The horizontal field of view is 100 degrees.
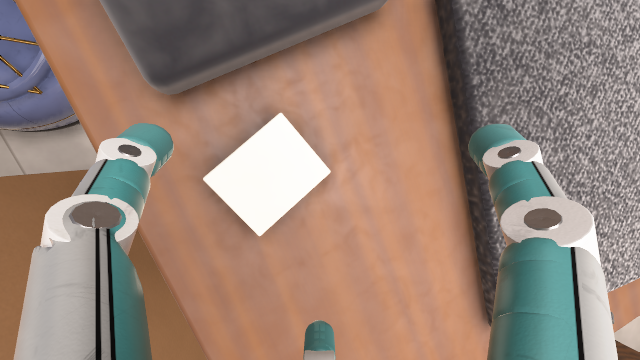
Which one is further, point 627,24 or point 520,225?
point 627,24

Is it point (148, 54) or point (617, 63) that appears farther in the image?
point (617, 63)

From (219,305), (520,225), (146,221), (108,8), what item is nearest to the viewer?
(520,225)

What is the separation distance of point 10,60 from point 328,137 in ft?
2.911

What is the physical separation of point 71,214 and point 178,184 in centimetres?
23.6

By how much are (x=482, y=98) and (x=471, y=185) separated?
0.105 m

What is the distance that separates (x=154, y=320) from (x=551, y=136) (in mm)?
993

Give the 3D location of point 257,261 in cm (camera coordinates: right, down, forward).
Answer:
(-7.1, 9.2, 30.5)

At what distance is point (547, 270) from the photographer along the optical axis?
0.180ft

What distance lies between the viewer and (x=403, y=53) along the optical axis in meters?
0.322

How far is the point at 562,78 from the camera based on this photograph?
1.096ft

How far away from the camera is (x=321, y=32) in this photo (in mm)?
281

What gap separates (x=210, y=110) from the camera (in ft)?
0.918

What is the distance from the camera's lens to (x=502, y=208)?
0.078 metres

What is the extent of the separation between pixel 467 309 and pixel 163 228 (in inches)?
15.82

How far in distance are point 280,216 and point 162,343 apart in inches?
30.21

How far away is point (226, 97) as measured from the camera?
28.2cm

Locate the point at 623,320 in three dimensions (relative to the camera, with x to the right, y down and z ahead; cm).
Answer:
(50.6, 23.4, 45.0)

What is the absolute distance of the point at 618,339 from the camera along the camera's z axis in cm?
155.2

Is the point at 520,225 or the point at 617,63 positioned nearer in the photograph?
the point at 520,225

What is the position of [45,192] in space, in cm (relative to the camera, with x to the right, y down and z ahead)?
(-60.2, 2.7, 59.2)

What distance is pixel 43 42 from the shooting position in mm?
244

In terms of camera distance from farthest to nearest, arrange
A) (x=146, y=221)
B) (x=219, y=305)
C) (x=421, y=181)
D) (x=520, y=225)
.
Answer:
(x=421, y=181), (x=219, y=305), (x=146, y=221), (x=520, y=225)
